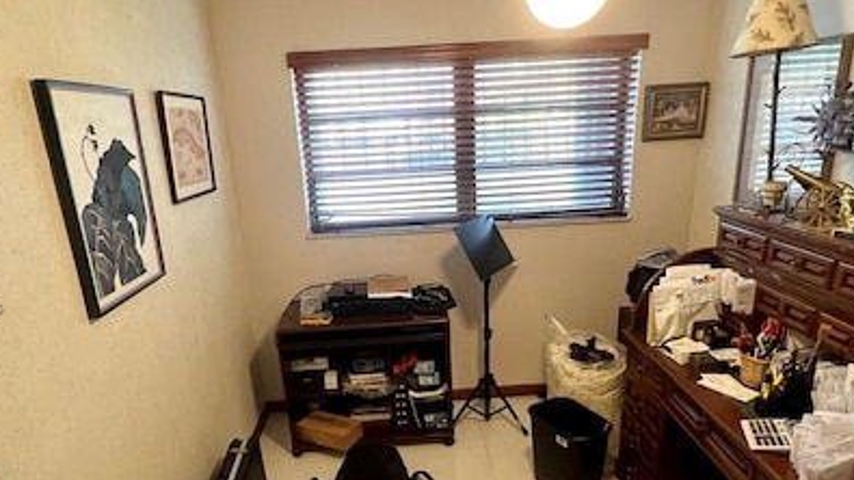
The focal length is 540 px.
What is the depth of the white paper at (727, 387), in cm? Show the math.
Edges: (700, 373), (756, 397)
True span ≈ 20.5 cm
Span in the image = √((756 − 700)² + (397 − 373)²) = 61 px
Distance from the camera = focal length × true span ÷ span in the image = 540 × 20.5 ÷ 61 = 181.5 cm
